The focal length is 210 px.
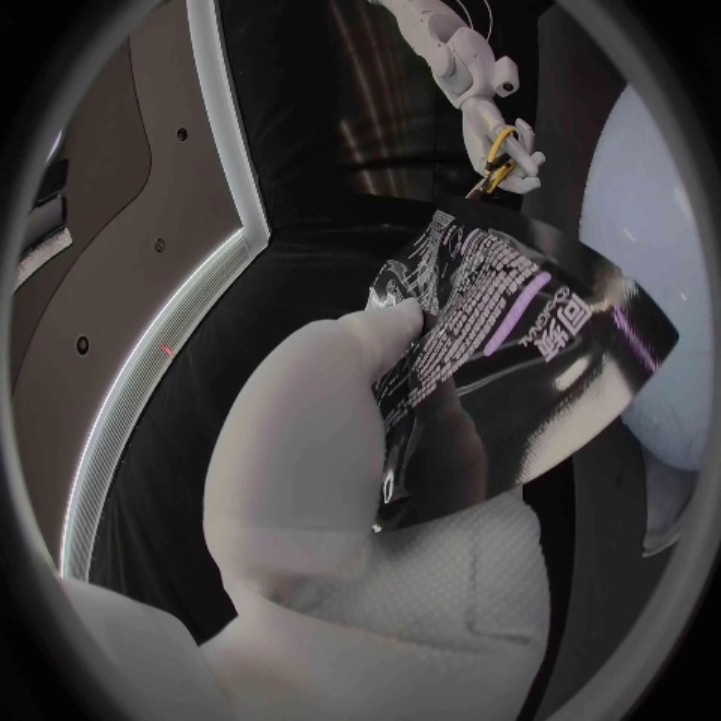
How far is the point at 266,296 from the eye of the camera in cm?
103.9

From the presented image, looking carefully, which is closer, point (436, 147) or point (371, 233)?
point (436, 147)

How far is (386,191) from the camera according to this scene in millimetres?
973

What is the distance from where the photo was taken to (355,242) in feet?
3.843

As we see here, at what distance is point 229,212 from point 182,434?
108.9 cm

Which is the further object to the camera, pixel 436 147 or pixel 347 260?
pixel 347 260

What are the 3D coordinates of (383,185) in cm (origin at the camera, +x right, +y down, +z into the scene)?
(11.3, -76.0, 95.5)

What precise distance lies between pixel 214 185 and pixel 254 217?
13.61 inches

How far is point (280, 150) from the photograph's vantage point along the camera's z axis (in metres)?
0.914

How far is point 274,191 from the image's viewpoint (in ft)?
3.660

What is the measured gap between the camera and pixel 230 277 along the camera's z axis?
3.750 ft

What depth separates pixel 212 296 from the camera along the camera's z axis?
1.049 metres

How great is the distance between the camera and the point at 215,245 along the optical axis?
1.010 metres

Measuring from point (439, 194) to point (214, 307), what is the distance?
4.573 ft

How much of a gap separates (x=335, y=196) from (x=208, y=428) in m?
1.177

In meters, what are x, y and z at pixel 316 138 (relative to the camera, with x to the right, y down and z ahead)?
(-0.253, -0.962, 0.847)

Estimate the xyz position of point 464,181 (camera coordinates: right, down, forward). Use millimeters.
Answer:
(503, -709, 790)

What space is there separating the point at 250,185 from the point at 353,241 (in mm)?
786

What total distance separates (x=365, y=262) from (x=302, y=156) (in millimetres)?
641

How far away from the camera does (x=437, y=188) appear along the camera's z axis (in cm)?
87.0
